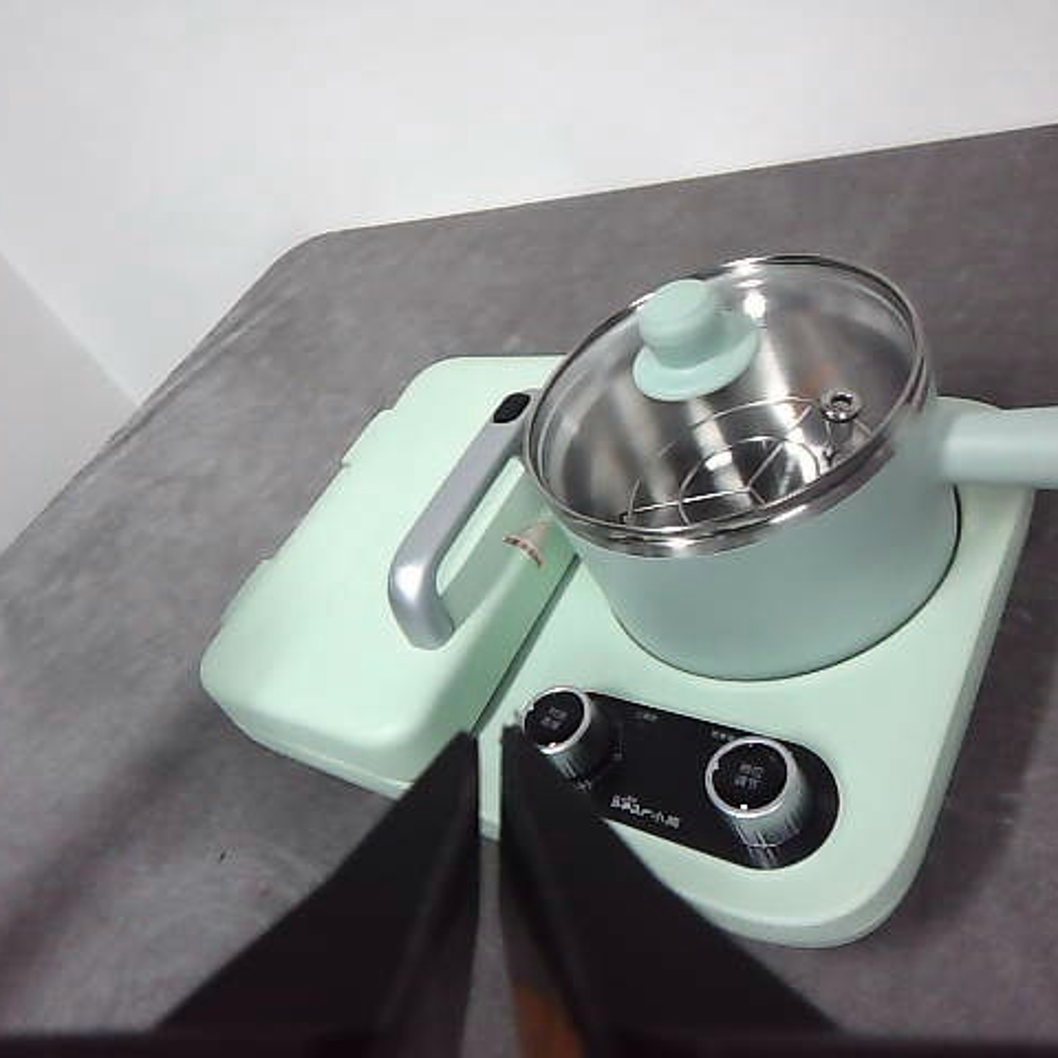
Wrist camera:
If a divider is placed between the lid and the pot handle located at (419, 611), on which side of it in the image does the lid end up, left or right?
right

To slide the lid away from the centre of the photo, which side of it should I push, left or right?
left

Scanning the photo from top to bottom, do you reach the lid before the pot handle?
yes

